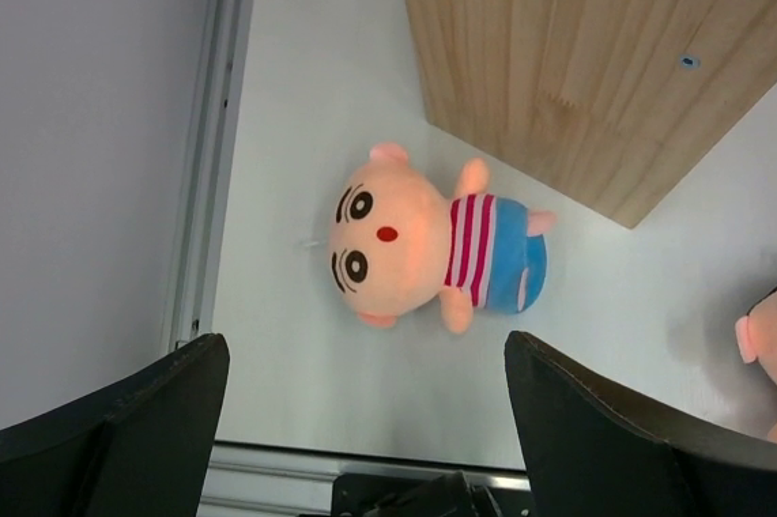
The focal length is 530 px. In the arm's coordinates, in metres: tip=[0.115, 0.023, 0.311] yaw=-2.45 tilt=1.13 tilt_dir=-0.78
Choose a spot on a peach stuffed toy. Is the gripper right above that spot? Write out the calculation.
Peach stuffed toy: at (406, 244)
Going straight down, the gripper lands at: (441, 389)
Gap right in the picture ≈ -0.016 m
Gap up in the picture ≈ 0.097 m
Picture right, in the arm's axes = (cos(yaw), sin(yaw)) = (cos(-2.45), sin(-2.45)) = (-0.770, -0.638)
Picture up, in the arm's axes = (-sin(yaw), cos(yaw)) = (0.638, -0.770)
Move = gap right * picture right + gap up * picture up = -0.016 * (-0.770, -0.638) + 0.097 * (0.638, -0.770) = (0.074, -0.064) m
Target = tip + move = (0.115, 0.023) + (0.074, -0.064) = (0.189, -0.041) m
Length of the move = sqrt(0.074^2 + (-0.064)^2) = 0.098 m
Lined up (within 0.02 m)? 0.098 >= 0.02, so no
